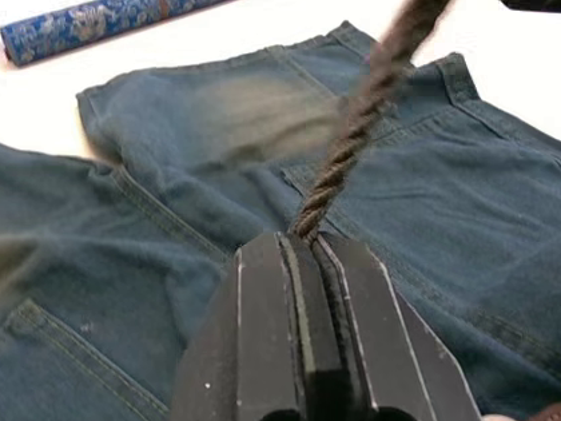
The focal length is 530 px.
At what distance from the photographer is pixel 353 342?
2.50 inches

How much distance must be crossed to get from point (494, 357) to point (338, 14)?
48.6cm

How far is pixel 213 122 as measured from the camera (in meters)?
0.406

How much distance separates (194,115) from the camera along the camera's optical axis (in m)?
0.414

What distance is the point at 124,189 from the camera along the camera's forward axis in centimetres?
32.4

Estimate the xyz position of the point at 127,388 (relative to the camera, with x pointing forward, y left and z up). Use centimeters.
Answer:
(21.9, 6.6, -7.7)

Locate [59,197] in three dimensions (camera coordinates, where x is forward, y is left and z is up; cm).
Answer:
(33.5, 14.4, 0.9)

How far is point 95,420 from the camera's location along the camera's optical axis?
208 millimetres

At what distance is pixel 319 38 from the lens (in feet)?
1.725

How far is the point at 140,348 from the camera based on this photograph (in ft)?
0.775

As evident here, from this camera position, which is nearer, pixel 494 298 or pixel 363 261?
pixel 363 261

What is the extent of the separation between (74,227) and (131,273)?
6.0 centimetres

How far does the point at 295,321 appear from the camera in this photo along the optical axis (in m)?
0.066

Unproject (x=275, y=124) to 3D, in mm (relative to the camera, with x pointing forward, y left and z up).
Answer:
(397, 4, 64)

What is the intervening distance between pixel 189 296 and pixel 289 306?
0.192 metres

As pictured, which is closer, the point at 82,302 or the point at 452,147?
the point at 82,302

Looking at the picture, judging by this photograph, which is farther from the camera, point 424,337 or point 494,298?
point 494,298

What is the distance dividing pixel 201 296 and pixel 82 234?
89 millimetres

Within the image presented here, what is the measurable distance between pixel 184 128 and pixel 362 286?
34.2cm

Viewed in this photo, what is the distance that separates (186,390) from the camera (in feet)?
0.194

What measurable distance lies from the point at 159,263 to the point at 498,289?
0.163 m

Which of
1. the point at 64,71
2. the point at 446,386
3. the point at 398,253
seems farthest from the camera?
the point at 64,71

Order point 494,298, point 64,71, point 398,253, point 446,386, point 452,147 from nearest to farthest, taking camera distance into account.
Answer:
1. point 446,386
2. point 494,298
3. point 398,253
4. point 452,147
5. point 64,71
